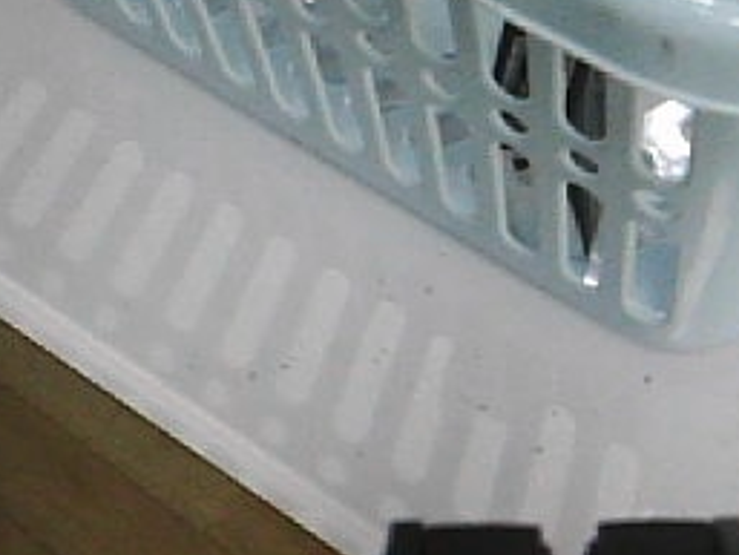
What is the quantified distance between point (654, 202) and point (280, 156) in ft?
0.490

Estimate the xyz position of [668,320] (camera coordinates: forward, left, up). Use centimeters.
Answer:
(36.0, -7.7, -1.1)

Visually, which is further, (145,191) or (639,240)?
(145,191)

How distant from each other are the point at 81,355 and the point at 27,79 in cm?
9.7

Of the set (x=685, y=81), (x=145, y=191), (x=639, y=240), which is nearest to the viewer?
(x=685, y=81)

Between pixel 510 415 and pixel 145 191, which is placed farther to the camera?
pixel 145 191

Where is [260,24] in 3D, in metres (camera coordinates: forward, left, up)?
(0.399, 0.030, 0.070)

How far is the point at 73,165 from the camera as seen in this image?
1.425 ft

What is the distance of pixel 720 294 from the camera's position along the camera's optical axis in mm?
342

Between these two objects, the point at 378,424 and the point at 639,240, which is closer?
the point at 639,240

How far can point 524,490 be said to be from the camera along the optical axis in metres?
0.373

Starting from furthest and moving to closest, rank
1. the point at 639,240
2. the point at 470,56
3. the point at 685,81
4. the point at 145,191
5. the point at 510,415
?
the point at 145,191 → the point at 510,415 → the point at 639,240 → the point at 470,56 → the point at 685,81

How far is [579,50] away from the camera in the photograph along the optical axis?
0.230 metres

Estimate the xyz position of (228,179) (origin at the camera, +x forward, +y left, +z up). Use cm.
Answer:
(42.7, 4.1, 2.9)

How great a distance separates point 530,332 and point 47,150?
156mm

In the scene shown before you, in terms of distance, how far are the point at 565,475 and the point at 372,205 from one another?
0.100 m

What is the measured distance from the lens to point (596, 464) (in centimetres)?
37.5

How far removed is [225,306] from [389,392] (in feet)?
0.177

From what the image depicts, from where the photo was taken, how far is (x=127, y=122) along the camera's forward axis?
1.444 ft

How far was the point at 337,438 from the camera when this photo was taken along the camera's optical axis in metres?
0.385

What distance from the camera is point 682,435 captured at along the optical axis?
37.6cm

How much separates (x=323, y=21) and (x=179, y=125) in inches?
4.30

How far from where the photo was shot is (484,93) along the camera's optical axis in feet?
1.025
